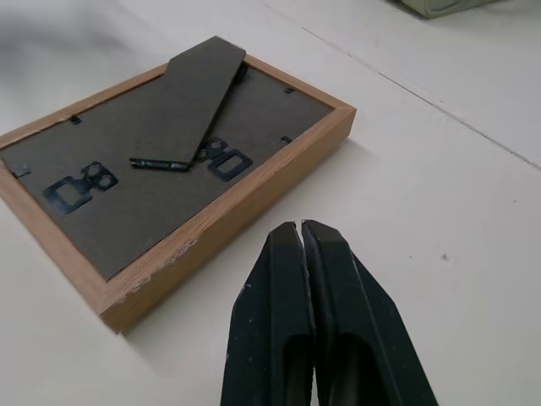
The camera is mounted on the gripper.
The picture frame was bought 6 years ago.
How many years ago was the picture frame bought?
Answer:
6 years ago
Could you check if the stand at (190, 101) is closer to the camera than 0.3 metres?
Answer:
Yes
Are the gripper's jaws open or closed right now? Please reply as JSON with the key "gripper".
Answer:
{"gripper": "closed"}
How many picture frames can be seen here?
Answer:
Just one
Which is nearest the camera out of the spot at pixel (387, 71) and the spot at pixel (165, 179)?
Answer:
spot at pixel (165, 179)
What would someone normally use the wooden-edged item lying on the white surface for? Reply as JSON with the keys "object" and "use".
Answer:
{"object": "picture frame", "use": "holding and displaying a photo or picture"}
